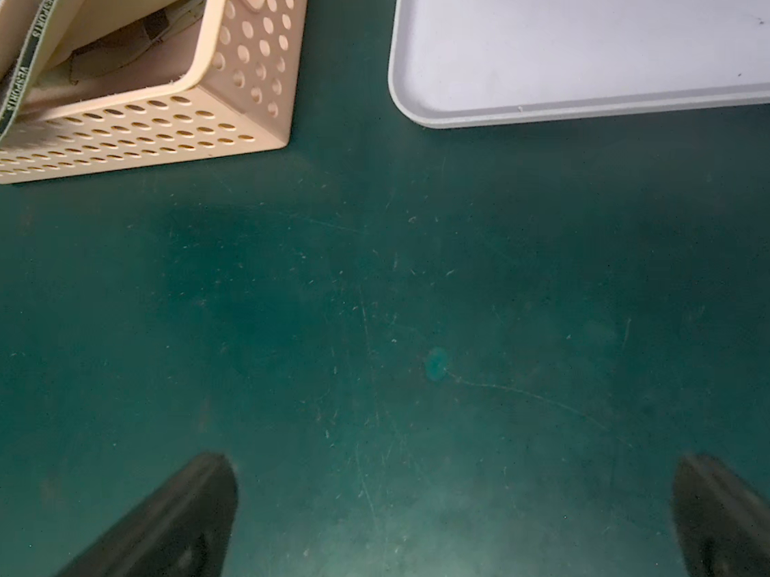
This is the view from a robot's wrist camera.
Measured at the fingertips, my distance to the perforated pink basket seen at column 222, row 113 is 0.228 metres.
